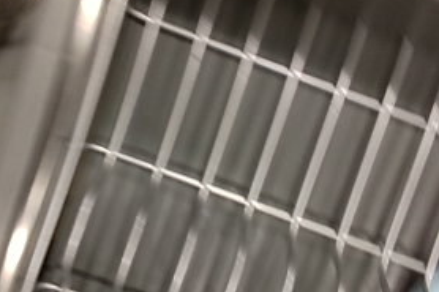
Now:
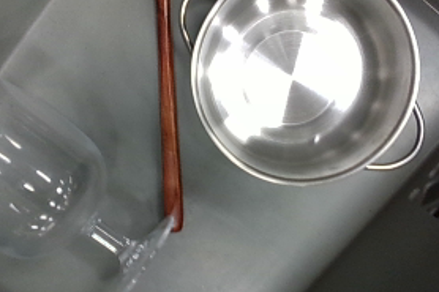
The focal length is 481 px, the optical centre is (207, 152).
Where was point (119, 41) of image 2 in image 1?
out of view
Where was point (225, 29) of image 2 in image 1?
out of view
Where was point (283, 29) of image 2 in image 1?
out of view
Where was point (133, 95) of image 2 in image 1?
out of view
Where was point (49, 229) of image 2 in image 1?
out of view
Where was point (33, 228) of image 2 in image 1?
out of view
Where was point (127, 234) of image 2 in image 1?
out of view
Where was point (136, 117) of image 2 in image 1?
out of view
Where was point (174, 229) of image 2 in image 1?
out of view
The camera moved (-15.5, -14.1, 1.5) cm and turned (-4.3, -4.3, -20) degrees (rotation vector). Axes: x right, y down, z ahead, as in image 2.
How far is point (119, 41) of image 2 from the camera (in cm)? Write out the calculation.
In image 1: out of view, so can't triangulate
Depth ≈ 31.8 cm
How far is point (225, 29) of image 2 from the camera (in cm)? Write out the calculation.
In image 1: out of view, so can't triangulate
Depth ≈ 29.4 cm
